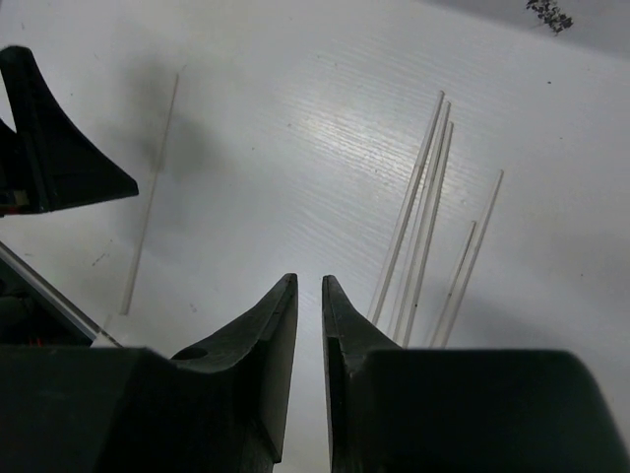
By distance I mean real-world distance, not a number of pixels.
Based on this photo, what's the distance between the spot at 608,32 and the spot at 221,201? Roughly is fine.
28 centimetres
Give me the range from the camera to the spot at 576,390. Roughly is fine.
3 centimetres
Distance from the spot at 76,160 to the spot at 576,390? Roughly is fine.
31 centimetres
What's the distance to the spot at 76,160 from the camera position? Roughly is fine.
26 centimetres
